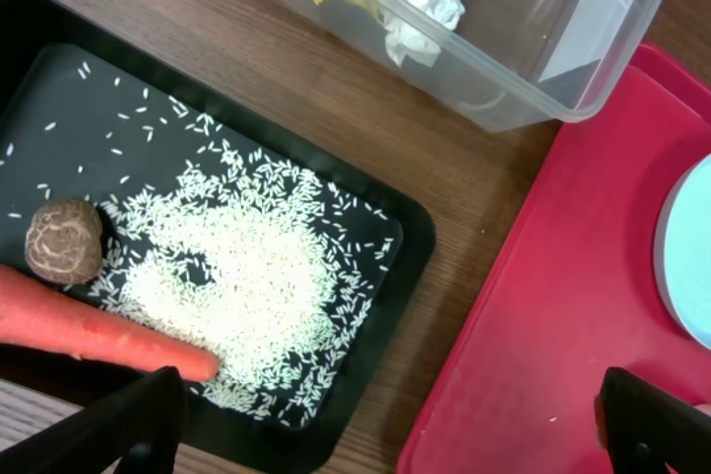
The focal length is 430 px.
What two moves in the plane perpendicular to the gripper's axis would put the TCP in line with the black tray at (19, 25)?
Left by 205 mm; up by 75 mm.
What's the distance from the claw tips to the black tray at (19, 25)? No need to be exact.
287 mm.
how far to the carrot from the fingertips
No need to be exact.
234 mm.
